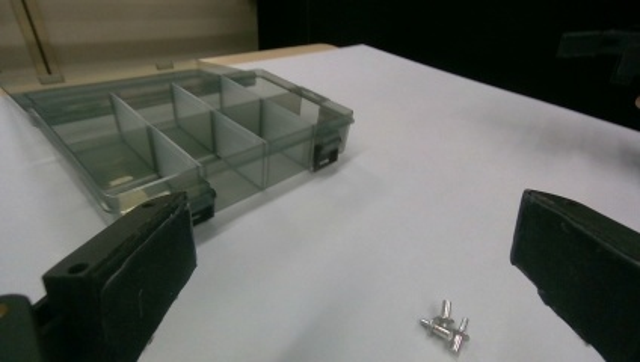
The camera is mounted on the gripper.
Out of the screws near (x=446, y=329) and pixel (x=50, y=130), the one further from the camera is pixel (x=50, y=130).
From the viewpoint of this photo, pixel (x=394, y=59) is 61 centimetres away.
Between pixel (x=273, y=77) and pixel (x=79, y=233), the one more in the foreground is pixel (x=79, y=233).
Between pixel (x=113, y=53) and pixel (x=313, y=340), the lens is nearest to pixel (x=313, y=340).
